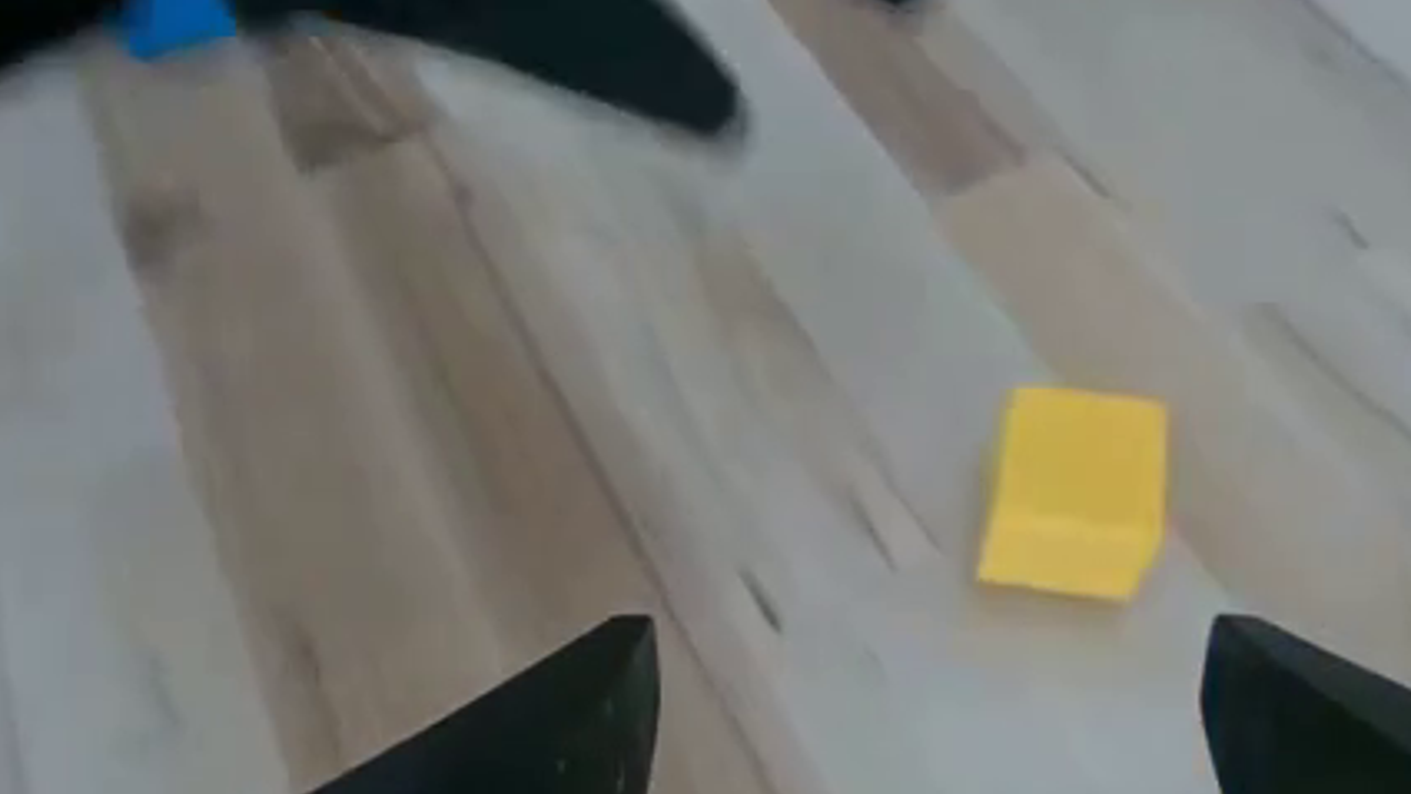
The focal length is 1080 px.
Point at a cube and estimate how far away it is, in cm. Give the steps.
Location: (1077, 493)
Edges: (1064, 596), (1094, 389)
Apparent size = √((1094 - 1064)² + (596 - 389)²) = 209 px
True size ≈ 3.9 cm
Depth = focal length × true size / apparent size = 1080 × 3.9 / 209 = 20.2 cm
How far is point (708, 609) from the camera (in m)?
0.21
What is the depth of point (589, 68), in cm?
14.8
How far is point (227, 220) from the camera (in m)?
0.26
